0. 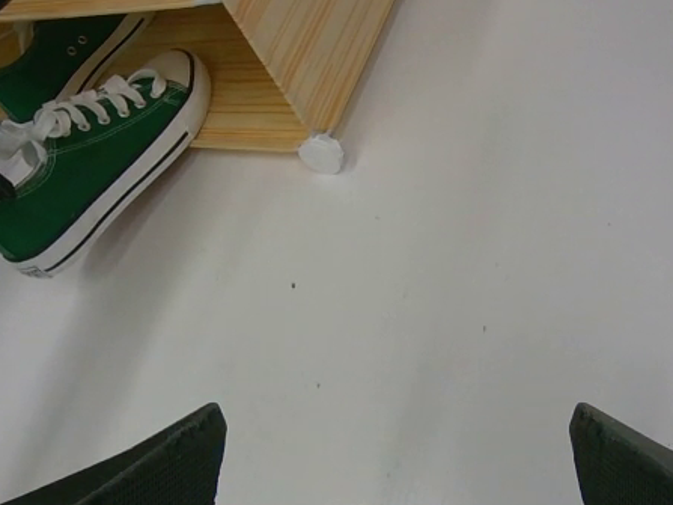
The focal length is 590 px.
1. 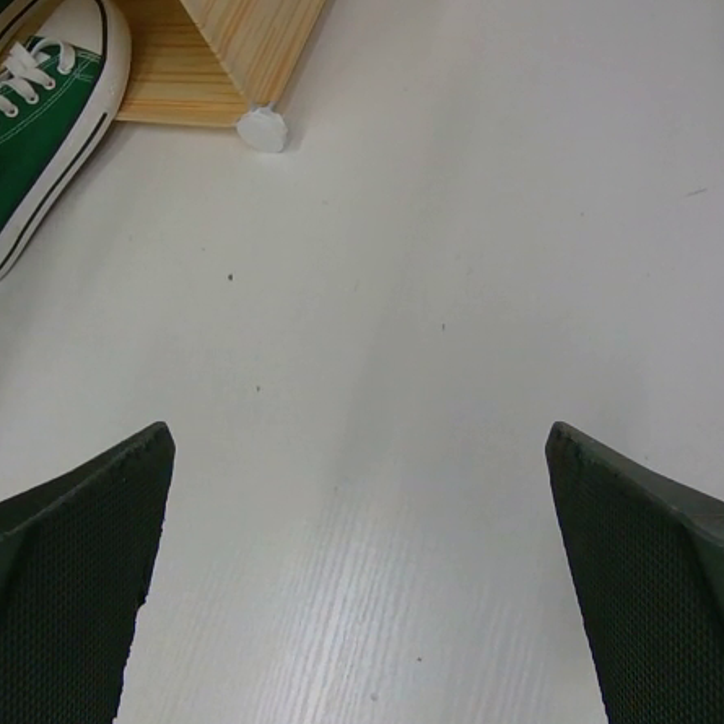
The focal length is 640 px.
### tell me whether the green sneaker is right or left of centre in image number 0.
left

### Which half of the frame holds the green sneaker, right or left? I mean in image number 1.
left

